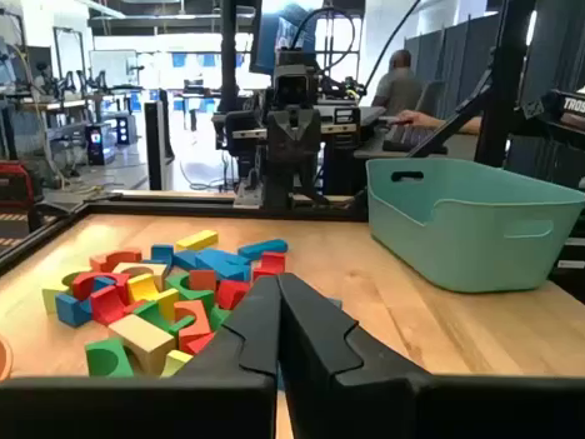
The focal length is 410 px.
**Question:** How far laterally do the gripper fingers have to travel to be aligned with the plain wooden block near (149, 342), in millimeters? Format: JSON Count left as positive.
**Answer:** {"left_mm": 87}

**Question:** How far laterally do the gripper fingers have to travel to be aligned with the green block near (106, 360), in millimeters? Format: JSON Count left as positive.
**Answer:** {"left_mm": 121}

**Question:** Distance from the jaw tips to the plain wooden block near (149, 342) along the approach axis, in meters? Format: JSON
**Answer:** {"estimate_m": 0.20}

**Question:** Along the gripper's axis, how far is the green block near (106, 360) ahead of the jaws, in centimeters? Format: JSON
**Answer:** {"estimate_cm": 19}

